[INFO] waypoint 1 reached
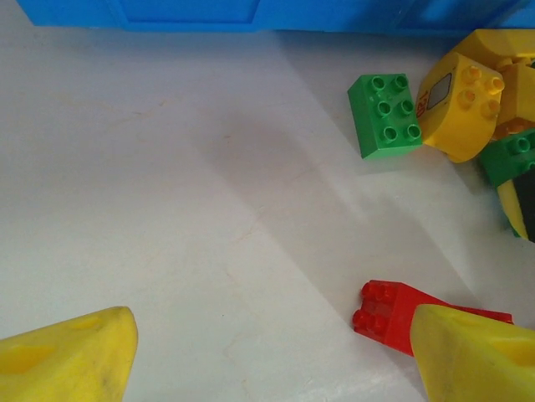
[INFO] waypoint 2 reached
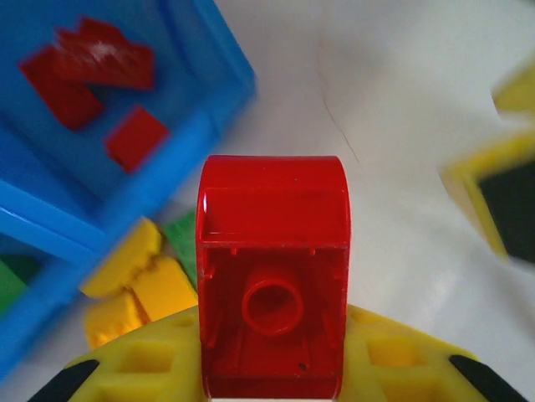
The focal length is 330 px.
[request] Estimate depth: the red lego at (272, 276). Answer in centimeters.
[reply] 6.8
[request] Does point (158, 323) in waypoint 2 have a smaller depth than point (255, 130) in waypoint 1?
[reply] Yes.
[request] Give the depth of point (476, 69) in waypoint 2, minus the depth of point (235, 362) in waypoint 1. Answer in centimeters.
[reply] 10.8
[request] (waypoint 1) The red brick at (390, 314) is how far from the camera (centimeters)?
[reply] 16.3
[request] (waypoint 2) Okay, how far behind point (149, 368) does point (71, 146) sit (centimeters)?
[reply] 20.0
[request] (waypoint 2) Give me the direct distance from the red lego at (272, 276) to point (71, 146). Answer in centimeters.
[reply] 26.3
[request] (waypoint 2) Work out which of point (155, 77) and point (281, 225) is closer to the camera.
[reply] point (281, 225)
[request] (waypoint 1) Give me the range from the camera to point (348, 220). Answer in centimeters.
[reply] 19.9
